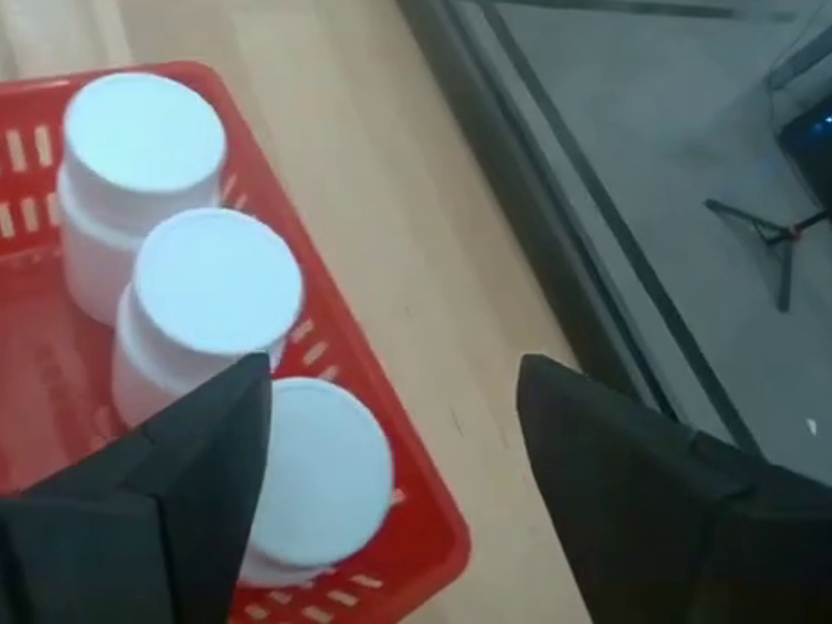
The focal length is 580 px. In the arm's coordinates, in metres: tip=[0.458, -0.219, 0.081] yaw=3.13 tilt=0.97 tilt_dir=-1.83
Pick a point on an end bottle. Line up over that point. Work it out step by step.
End bottle: pixel (322, 471)
Going straight down, the gripper lands at: (365, 423)
Error right in the image ≈ -0.009 m
Error up in the image ≈ -0.010 m
Image right, in the arm's axes = (cos(yaw), sin(yaw)) = (cos(3.13), sin(3.13)) = (-1.000, 0.012)
Image up, in the arm's axes = (-sin(yaw), cos(yaw)) = (-0.012, -1.000)
Move = error right × image right + error up × image up = -0.009 × (-1.000, 0.012) + (-0.010) × (-0.012, -1.000) = (0.009, 0.010) m
New position = tip + move = (0.458, -0.219) + (0.009, 0.010) = (0.467, -0.209) m
Length of the move = √(0.009² + 0.010²) = 0.013 m
Lined up to begin with (within 0.02 m)? 0.013 < 0.02, so yes
